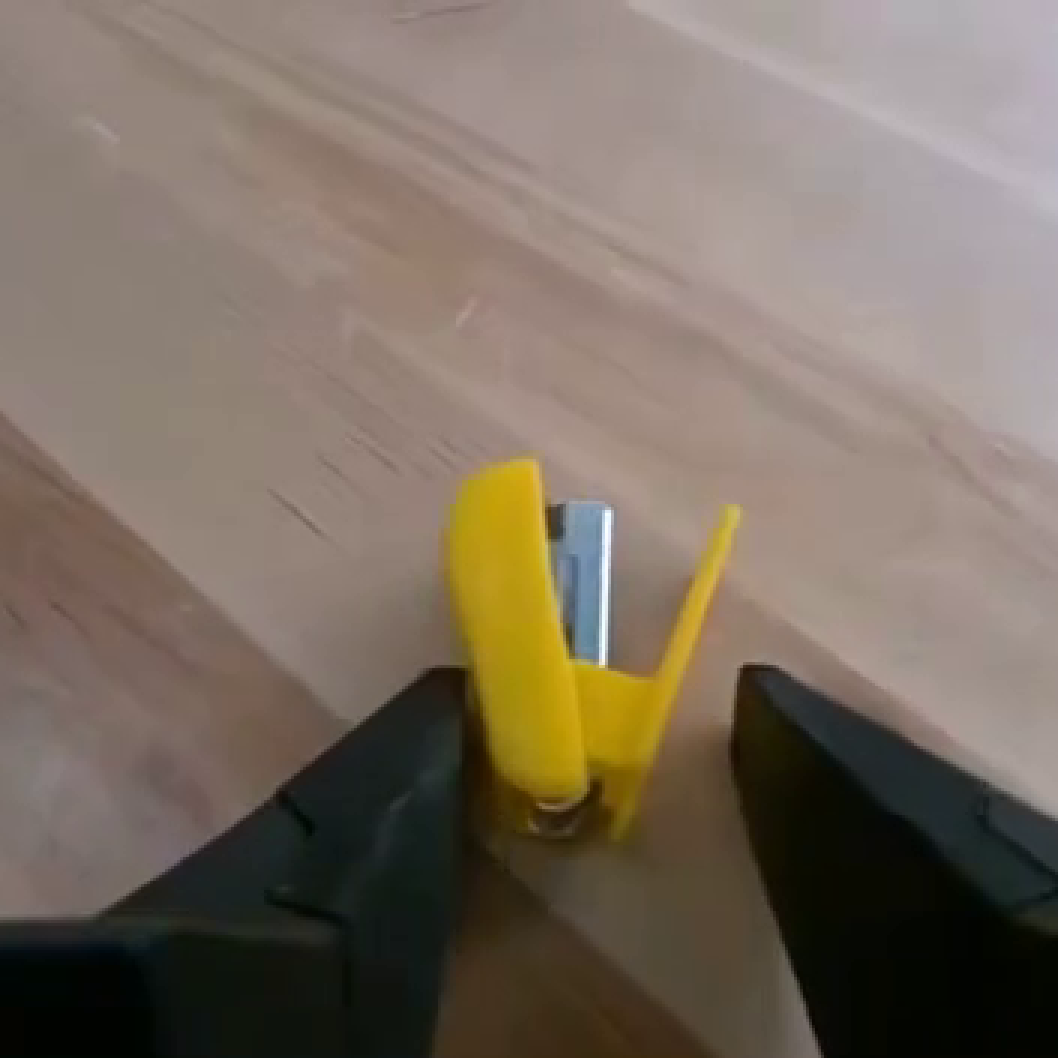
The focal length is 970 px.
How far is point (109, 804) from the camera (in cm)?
9.3
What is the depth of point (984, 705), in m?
0.099
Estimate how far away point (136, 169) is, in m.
0.135
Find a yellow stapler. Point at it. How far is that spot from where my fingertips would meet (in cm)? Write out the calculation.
Where the fingertips would meet: at (614, 706), depth: about 10.9 cm
Yellow stapler: at (600, 702), depth: about 9.1 cm
Forward = object depth - fingertip depth = 9.1 - 10.9 = -1.8 cm
Right of the fingertips: about -0.3 cm
Down from the fingertips: about -0.3 cm
Distance = sqrt(forward^2 + right^2 + down^2) = sqrt((-1.8)^2 + (-0.3)^2 + (-0.3)^2) = 1.8 cm
